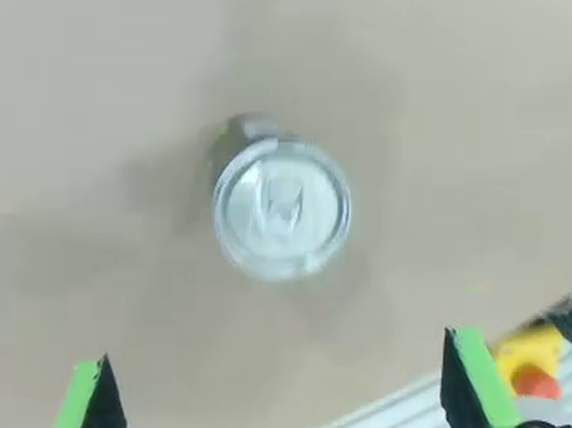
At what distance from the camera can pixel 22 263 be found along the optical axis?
35.8cm

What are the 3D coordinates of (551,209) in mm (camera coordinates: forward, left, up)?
(404, -190, 1)

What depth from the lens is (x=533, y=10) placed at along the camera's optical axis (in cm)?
36.2

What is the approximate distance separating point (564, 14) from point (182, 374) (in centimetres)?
35.8

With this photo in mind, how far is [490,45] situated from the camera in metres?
0.363

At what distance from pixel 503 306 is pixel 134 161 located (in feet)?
0.911

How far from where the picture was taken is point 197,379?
398 millimetres

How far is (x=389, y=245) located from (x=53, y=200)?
216 mm

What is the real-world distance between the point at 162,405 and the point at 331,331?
12.8cm

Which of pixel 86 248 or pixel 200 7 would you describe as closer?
pixel 200 7

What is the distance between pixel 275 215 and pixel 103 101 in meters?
0.164

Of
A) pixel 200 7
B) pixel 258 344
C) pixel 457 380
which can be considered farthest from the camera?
pixel 258 344

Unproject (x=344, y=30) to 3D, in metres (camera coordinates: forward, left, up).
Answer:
(0.348, -0.036, 0.109)

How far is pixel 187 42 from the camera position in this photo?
0.336 meters

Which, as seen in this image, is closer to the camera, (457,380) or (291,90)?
(457,380)

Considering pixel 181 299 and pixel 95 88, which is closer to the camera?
pixel 95 88

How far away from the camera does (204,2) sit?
331 millimetres

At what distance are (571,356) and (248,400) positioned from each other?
39.8 cm

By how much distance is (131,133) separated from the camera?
1.137 ft

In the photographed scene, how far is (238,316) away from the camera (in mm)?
389

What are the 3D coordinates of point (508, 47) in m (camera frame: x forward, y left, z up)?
(0.366, -0.147, 0.107)

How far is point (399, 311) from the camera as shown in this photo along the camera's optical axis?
1.333 feet

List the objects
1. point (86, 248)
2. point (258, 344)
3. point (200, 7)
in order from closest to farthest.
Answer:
point (200, 7) < point (86, 248) < point (258, 344)
